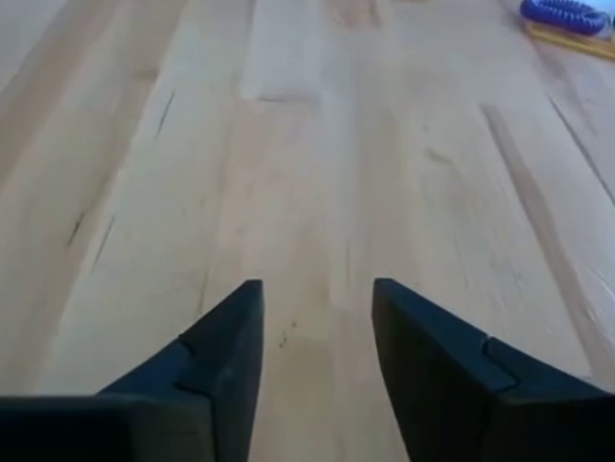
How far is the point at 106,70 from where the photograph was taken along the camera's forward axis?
243 mm

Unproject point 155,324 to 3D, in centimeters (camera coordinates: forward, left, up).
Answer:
(14.9, 5.0, -3.1)

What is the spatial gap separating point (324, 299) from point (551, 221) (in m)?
0.109

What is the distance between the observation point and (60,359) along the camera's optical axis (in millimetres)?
137

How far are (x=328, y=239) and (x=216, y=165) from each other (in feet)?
0.204

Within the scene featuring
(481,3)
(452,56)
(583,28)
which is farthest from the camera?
(481,3)

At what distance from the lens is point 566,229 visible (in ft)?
0.645

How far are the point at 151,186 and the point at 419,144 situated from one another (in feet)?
0.418

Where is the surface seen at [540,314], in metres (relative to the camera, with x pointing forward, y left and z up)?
(0.167, -0.083, -0.030)

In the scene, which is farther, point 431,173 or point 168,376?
point 431,173

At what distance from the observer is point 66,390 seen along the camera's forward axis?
13.2cm

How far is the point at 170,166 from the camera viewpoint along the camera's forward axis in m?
0.199

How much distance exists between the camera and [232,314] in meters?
0.085

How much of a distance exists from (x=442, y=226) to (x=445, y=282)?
0.029m

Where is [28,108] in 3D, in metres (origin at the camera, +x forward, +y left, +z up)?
(0.216, 0.137, 0.060)

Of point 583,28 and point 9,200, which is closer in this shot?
point 9,200

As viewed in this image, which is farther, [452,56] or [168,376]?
[452,56]

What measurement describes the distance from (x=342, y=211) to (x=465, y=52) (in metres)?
0.170

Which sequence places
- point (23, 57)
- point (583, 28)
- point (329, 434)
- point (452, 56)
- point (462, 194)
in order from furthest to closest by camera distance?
point (583, 28), point (452, 56), point (23, 57), point (462, 194), point (329, 434)

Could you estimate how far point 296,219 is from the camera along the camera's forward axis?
18.5 centimetres

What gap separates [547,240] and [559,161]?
58 mm

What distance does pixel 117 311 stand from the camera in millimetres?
150

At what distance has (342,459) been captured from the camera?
128mm
